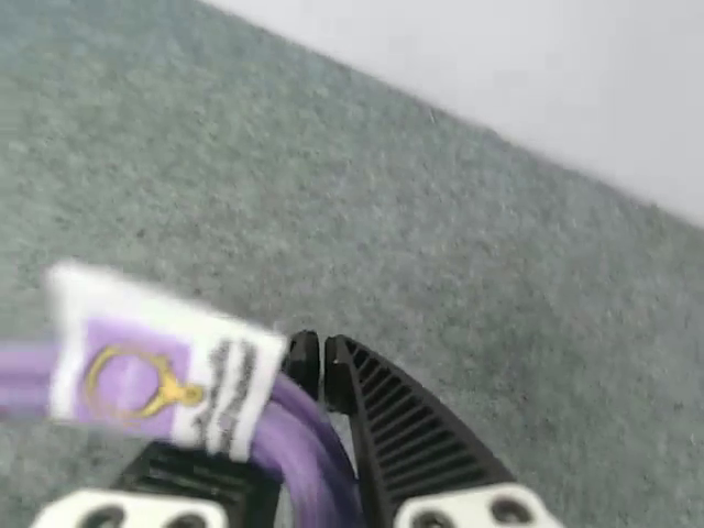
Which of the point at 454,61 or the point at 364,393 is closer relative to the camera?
the point at 364,393

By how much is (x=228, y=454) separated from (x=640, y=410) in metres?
0.31

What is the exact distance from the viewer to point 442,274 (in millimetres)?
336

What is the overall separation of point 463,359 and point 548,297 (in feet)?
0.25

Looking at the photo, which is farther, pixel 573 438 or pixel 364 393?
pixel 573 438

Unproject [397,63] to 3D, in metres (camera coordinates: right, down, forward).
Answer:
(0.026, -0.147, 0.363)

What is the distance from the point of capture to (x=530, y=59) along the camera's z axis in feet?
1.06

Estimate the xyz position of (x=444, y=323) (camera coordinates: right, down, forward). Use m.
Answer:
(0.054, 0.039, 0.323)

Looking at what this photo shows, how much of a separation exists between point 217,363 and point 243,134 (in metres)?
0.30

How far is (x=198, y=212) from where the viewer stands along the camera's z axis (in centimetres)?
32.8

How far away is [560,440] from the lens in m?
0.30

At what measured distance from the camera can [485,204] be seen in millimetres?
360

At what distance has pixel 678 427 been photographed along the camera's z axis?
12.51 inches

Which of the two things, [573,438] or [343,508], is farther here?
[573,438]

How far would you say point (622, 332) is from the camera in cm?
33.7

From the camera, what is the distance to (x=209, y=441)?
0.287 ft

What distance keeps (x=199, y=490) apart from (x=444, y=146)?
13.04 inches

